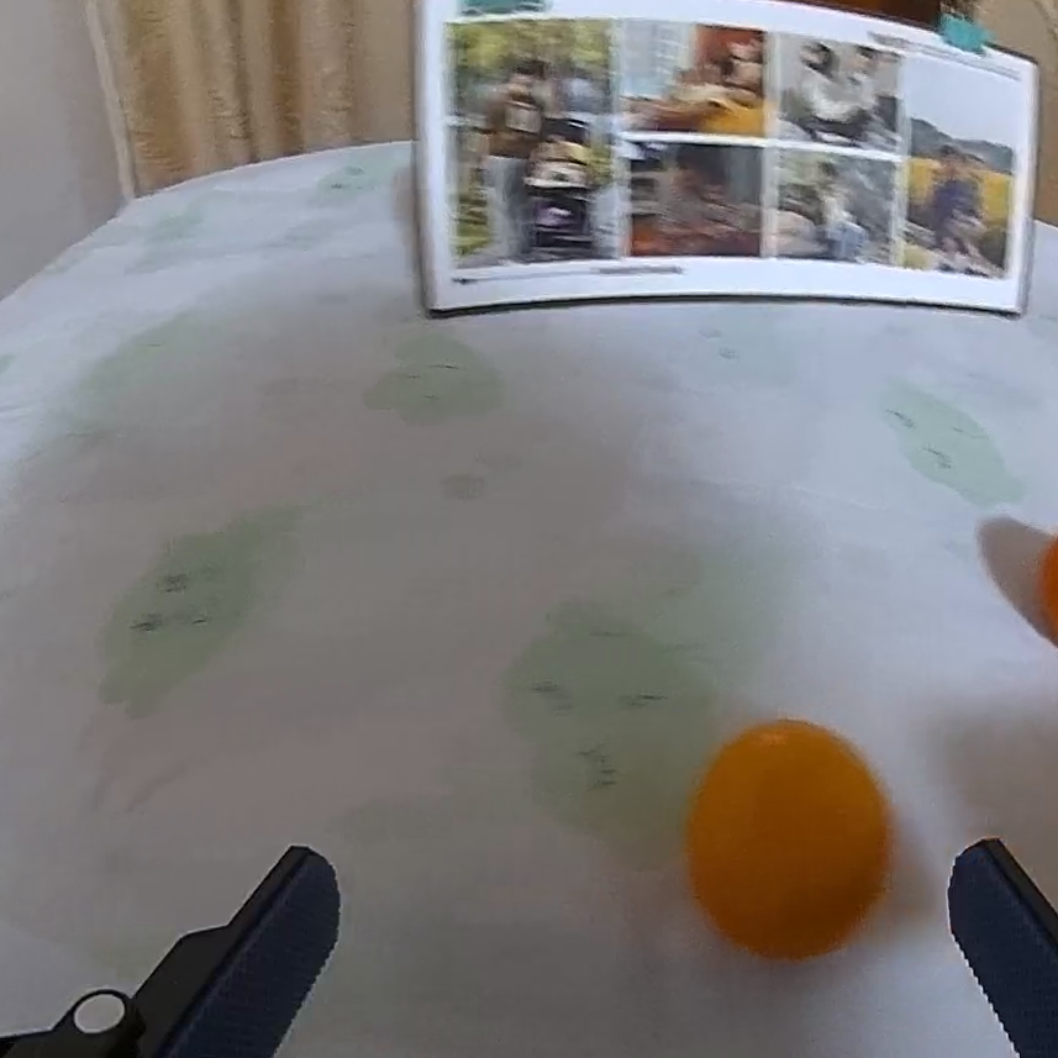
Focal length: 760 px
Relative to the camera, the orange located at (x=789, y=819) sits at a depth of 12.3 centimetres.
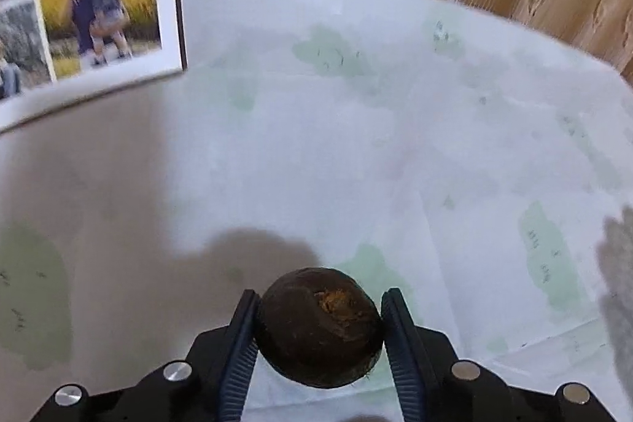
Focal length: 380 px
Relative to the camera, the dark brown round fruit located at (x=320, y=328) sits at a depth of 10.2 centimetres.
